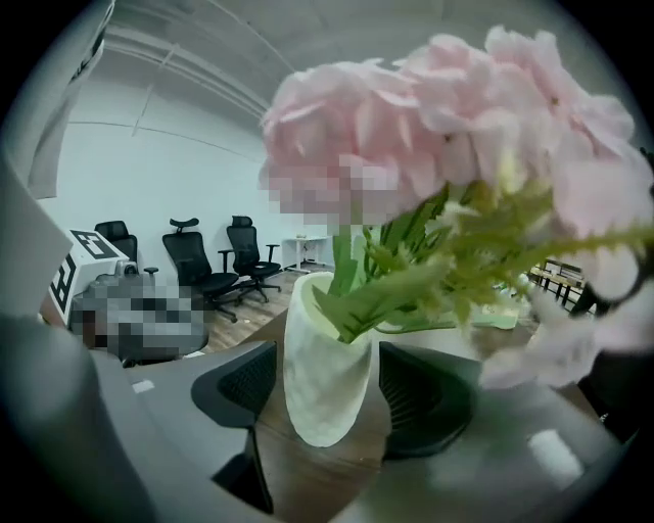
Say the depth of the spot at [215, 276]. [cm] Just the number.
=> 153
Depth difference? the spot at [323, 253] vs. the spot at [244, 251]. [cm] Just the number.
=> 223
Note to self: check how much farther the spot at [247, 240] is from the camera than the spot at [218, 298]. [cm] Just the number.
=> 39
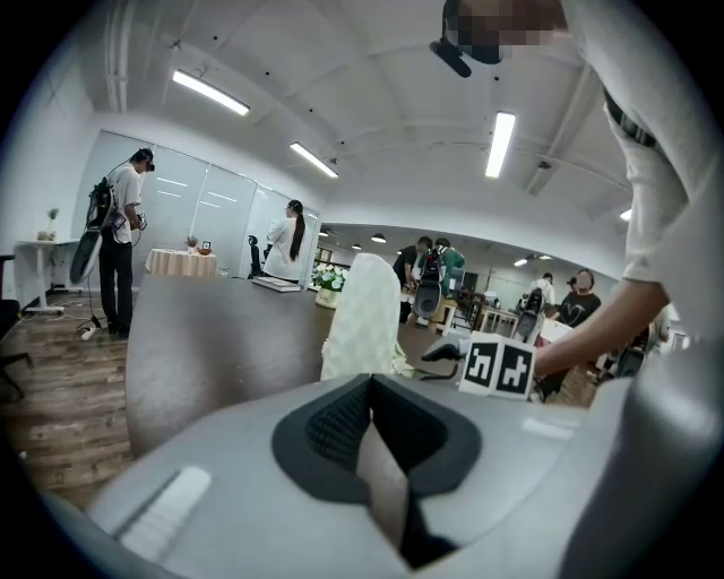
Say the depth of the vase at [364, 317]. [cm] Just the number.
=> 15
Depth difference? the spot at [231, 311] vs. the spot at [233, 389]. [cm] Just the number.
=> 24
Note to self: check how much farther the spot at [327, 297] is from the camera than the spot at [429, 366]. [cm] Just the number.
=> 34
